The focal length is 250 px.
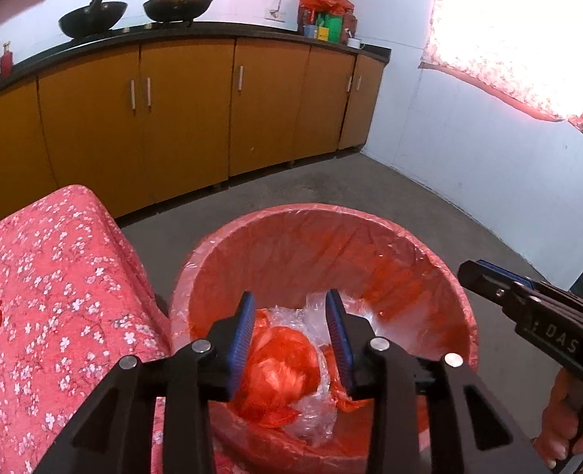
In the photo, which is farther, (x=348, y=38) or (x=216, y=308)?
(x=348, y=38)

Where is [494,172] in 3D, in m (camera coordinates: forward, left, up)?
(1.142, -1.263, 0.397)

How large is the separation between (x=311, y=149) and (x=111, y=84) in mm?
1147

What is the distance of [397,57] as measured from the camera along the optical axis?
1.280m

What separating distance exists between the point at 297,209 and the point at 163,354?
20.7 cm

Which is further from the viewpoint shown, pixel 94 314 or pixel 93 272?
pixel 93 272

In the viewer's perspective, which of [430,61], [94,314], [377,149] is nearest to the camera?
[94,314]

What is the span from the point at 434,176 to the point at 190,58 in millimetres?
1593

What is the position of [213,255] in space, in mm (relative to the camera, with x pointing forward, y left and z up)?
(221, 72, -17)

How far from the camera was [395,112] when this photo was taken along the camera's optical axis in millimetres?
1500

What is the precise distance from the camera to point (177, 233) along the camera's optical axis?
0.944m

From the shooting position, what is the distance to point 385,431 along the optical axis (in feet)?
0.137

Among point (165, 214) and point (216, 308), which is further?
point (165, 214)

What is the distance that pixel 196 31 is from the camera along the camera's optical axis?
24.18 inches

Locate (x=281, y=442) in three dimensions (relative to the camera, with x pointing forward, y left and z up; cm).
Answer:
(10.8, 0.6, -11.8)

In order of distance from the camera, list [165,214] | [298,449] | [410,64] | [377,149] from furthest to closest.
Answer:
[377,149] > [410,64] > [165,214] > [298,449]

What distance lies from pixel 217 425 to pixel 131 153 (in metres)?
0.947

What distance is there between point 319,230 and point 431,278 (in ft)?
0.487

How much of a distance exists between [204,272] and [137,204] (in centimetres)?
90.9

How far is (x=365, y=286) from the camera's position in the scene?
1.089ft

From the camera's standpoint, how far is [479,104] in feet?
3.391

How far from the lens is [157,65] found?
0.621 metres

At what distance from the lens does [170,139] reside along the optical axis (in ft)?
2.748
